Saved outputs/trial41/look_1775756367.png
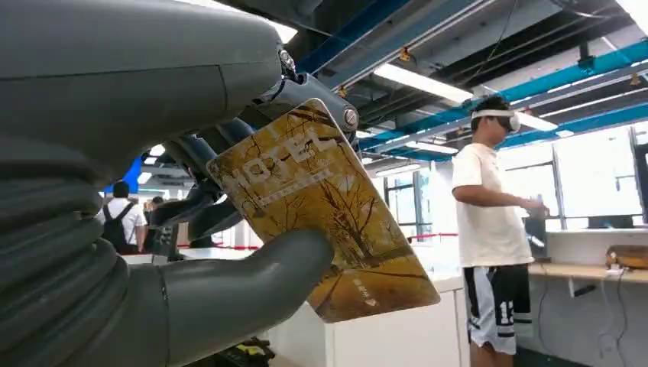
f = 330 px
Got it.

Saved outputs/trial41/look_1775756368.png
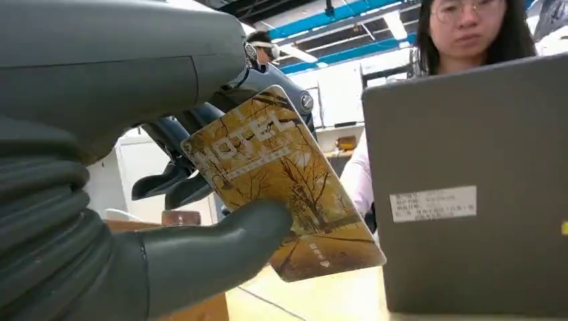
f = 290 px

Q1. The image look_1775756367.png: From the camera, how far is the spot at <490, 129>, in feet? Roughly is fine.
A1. Approx. 5 feet.

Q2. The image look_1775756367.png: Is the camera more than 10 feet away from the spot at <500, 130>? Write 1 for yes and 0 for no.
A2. 0

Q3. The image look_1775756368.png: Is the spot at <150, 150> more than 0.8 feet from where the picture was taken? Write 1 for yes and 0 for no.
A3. 1

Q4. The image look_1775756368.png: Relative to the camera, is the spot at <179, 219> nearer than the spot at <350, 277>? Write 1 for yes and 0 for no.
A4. 1

